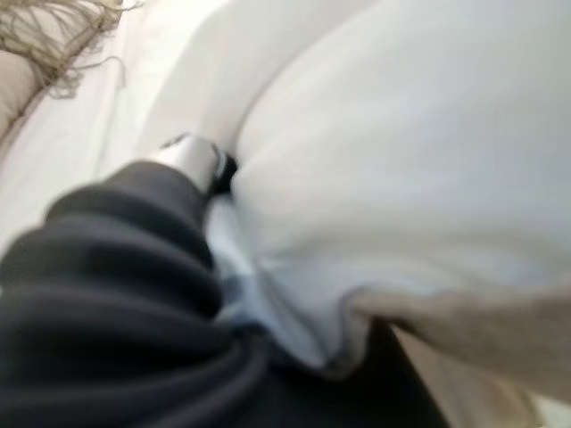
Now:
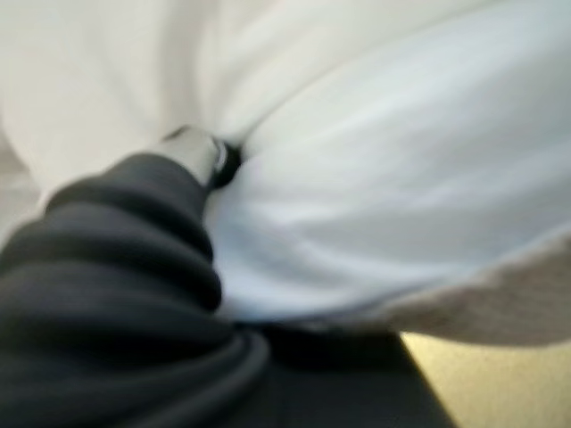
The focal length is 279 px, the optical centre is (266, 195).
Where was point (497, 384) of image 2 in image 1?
out of view
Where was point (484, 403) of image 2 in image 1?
out of view
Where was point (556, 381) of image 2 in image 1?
out of view
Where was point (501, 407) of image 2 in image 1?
out of view
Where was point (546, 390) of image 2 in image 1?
out of view
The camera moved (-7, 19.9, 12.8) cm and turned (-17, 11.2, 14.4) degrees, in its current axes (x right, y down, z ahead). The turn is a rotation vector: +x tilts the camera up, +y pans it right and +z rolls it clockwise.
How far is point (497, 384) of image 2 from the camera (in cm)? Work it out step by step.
Match in image 1: out of view, so can't triangulate
Estimated depth ≈ 39.4 cm
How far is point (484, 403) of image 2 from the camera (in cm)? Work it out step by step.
Match in image 1: out of view, so can't triangulate
Estimated depth ≈ 39.0 cm
